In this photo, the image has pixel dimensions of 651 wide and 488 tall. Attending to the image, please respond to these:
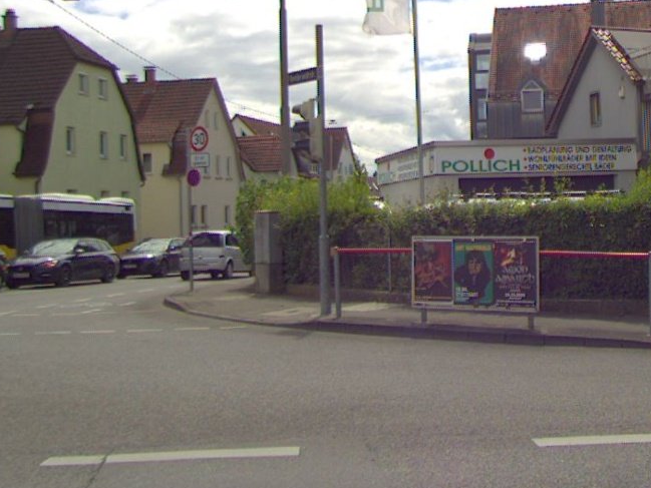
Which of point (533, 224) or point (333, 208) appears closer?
point (533, 224)

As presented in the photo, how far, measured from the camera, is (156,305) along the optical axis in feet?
60.8

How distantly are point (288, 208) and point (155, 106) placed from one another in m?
45.8

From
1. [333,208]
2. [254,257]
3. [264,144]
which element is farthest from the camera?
[264,144]

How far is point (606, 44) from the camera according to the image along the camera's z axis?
2622cm

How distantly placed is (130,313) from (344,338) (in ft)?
18.7

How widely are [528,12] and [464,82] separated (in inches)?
208

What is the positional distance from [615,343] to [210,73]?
182 ft

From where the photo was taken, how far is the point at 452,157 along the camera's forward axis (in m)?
24.7

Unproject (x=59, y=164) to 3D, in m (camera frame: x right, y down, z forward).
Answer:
(-12.02, -3.58, 47.75)

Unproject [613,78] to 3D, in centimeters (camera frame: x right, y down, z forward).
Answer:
(797, -437, 2637)

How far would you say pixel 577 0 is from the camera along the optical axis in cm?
5425

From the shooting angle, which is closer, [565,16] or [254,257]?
[254,257]

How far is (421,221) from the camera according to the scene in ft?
50.2

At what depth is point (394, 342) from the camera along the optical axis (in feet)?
38.7

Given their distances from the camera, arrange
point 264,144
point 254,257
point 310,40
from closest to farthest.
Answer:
1. point 310,40
2. point 254,257
3. point 264,144

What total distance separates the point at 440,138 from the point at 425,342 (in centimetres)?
1371

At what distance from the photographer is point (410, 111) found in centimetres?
2508

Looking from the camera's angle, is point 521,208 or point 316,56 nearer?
point 521,208

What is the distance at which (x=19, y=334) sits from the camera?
14.1 m

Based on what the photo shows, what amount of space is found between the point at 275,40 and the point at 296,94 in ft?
46.0

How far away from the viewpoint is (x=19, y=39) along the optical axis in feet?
165

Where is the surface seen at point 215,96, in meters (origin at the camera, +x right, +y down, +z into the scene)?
(-7.03, -9.28, 65.85)
